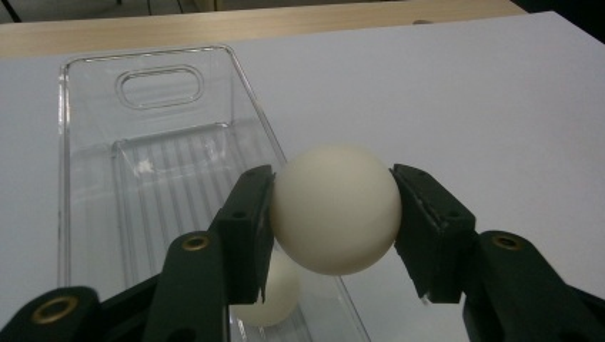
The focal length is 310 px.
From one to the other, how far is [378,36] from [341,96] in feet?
0.434

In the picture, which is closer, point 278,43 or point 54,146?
point 54,146

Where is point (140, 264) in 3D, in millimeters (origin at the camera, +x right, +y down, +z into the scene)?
(-101, 58, 191)

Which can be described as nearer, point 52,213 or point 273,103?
point 52,213

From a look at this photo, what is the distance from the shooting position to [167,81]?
0.715 feet

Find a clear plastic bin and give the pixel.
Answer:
(93, 134)

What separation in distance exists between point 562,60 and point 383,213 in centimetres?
51.7

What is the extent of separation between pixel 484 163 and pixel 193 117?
26.4cm

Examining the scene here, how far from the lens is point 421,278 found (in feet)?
0.244

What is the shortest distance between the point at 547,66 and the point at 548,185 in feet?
0.737

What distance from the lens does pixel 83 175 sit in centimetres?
22.1

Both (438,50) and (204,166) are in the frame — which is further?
(438,50)

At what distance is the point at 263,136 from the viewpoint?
0.587 ft

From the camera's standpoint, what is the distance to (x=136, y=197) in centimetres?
21.6

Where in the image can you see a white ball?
(333, 210)

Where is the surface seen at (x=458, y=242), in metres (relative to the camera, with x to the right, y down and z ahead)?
(0.033, 0.015, 0.065)

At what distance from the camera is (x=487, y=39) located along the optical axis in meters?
0.428

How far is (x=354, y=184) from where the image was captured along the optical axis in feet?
0.236

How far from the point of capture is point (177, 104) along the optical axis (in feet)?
0.774
